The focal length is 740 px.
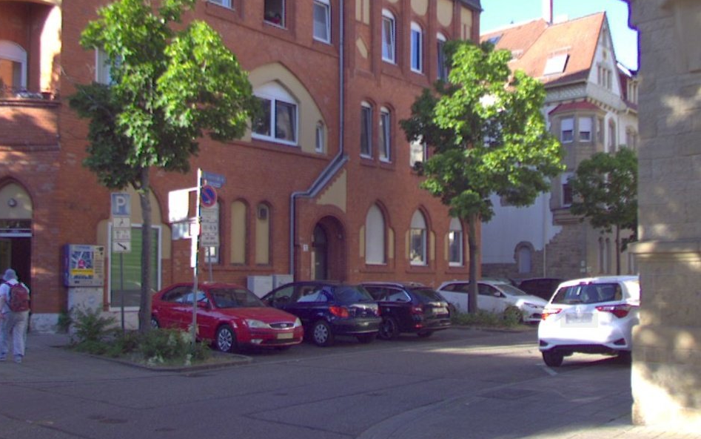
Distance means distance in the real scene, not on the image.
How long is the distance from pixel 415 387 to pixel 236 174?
13087 millimetres

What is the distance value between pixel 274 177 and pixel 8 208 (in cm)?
824

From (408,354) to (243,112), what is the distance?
6655mm

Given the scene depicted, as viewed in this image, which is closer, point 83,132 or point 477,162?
point 83,132

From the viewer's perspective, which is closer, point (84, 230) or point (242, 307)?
point (242, 307)

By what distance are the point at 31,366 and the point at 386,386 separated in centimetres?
666

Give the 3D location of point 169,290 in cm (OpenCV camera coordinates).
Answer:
(-424, 161, 1714)

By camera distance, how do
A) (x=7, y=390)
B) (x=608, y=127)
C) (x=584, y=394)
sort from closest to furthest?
1. (x=584, y=394)
2. (x=7, y=390)
3. (x=608, y=127)

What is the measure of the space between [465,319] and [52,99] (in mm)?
13694

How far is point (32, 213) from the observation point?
1839 centimetres

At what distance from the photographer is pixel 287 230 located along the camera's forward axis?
24.2 metres

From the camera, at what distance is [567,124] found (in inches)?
1688

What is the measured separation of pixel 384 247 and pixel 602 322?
1620cm

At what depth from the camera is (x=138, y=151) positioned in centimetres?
1435

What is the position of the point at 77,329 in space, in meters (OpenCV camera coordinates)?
(-6.78, 2.65, 18.15)

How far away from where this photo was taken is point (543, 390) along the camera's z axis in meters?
10.0

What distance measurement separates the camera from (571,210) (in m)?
42.4

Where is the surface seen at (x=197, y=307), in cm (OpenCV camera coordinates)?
(-329, 182, 1573)

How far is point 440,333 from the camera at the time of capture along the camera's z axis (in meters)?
18.7

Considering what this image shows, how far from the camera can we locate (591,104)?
42.8 meters

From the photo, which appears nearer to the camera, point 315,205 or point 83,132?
point 83,132

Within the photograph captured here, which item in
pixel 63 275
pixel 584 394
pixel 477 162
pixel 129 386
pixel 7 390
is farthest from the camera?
pixel 477 162

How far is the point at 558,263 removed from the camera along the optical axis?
1690 inches
